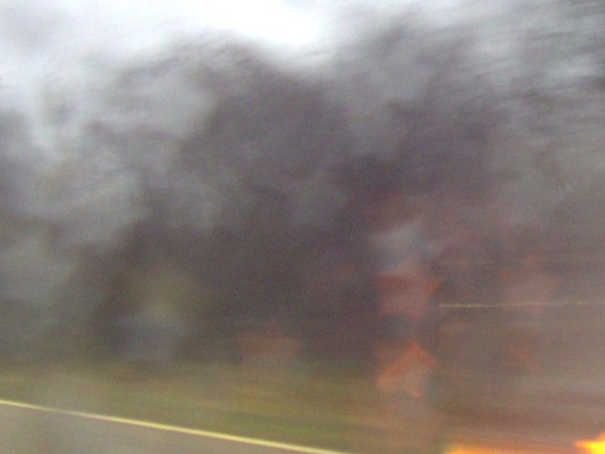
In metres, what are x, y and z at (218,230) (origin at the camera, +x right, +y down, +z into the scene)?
(-1.90, 0.09, 22.41)

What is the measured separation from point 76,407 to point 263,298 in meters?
5.77

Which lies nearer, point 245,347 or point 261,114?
point 245,347

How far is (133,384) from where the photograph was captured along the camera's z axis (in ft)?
52.6

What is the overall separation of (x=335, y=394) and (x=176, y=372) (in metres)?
4.45

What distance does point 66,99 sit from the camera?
80.9 feet

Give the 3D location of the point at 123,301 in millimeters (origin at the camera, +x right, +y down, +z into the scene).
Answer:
(-3860, 1623, 21387)

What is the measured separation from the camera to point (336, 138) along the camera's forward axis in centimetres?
1650

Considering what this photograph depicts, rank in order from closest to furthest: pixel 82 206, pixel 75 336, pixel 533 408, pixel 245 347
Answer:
pixel 533 408, pixel 245 347, pixel 75 336, pixel 82 206

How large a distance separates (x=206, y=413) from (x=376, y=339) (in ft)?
11.6

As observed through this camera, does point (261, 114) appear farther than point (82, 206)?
No

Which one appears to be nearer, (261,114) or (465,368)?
(465,368)

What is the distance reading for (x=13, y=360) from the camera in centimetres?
2109

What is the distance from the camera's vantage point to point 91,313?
22352 mm

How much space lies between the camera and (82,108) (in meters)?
24.1

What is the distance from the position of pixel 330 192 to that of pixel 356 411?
5.85 meters

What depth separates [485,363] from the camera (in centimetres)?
1218

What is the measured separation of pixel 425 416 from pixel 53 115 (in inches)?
636

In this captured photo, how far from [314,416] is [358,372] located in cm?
172

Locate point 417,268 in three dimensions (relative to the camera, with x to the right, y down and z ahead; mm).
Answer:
(2041, 705, 16332)

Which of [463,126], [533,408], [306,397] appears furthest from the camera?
[463,126]

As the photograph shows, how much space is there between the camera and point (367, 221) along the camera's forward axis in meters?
19.1

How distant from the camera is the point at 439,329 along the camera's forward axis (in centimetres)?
1382
